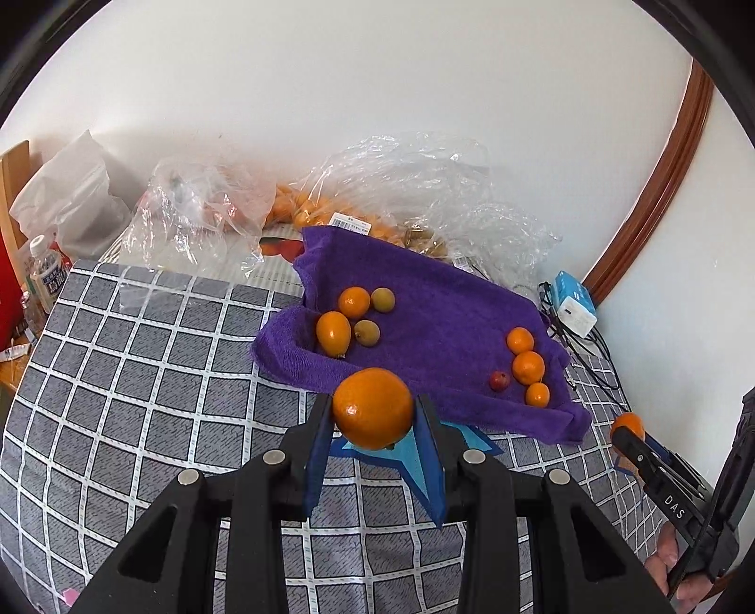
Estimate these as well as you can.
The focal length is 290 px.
**As the image shows it, is the purple towel at (447, 329) left or right of the grey checked cloth at (130, 397)?
(A) left (B) right**
B

**In the wrist camera image, does the grey checked cloth at (130, 397) need to be moved right or left to be at the brown-green fruit at (365, 329)?
(A) left (B) right**
B

**The purple towel at (447, 329) is fixed in place. Closer to the camera or farther from it: which way does the grey checked cloth at (130, 397) have to go to reach it?
(A) farther (B) closer**
A

**To get the grey checked cloth at (130, 397) onto the blue-white box at (572, 303), is the required image direction down or up?
(A) down (B) up**
B

**Toward the blue-white box at (572, 303): must the small smooth orange fruit at (373, 405) shift left or right in the frame?
(A) left (B) right**
B

**Direction in the image for moving the small smooth orange fruit at (373, 405) to the blue-white box at (572, 303)? Select up or down.
(A) up (B) down**
A

**Is the small smooth orange fruit at (373, 405) over 6.4 centimeters wide?
(A) No (B) Yes**
A

**Against the grey checked cloth at (130, 397), is the brown-green fruit at (365, 329) farther from or nearer to the camera? Select farther or closer.
(A) closer (B) farther**
B

